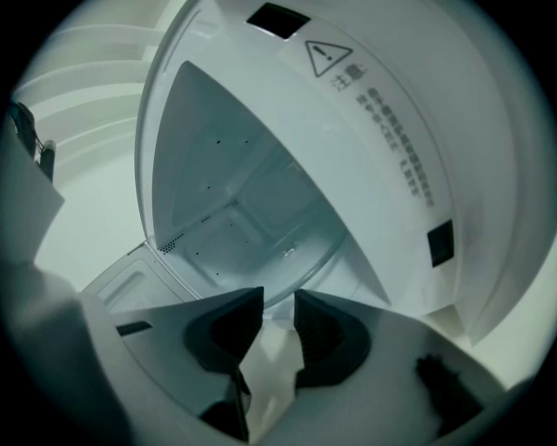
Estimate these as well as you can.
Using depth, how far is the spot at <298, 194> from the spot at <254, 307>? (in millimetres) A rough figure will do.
282 mm
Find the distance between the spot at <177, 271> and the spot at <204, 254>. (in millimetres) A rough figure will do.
72 mm
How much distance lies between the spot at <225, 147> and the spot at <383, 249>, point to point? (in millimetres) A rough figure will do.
208 mm
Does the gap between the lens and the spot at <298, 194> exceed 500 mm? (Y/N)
N
